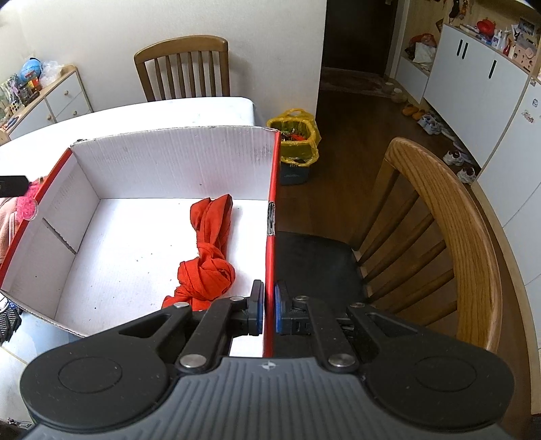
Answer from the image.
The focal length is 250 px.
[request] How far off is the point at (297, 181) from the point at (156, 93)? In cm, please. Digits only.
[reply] 86.1
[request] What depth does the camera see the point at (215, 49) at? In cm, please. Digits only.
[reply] 84.2
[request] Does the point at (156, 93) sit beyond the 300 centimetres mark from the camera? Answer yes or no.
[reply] No
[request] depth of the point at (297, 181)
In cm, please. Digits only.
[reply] 129.2
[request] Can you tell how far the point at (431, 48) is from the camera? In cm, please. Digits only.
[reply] 161.0
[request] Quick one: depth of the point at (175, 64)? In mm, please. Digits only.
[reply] 949
